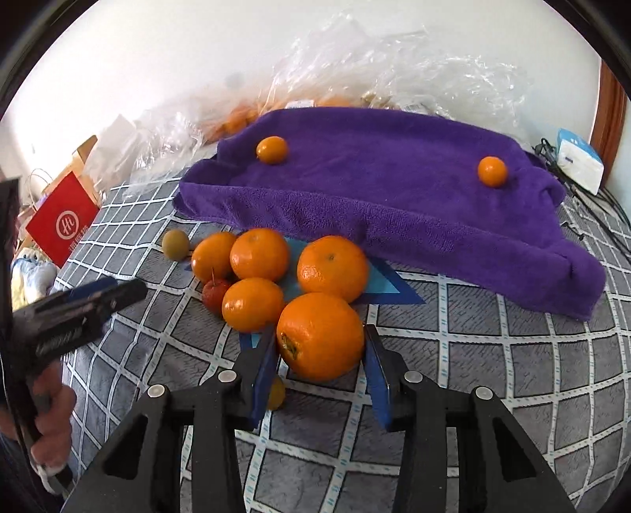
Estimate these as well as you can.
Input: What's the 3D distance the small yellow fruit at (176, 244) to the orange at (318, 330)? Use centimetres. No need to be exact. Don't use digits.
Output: Fifteen centimetres
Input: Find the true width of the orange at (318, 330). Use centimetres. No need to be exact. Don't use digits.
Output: Four centimetres
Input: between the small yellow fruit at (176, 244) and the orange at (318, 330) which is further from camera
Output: The small yellow fruit
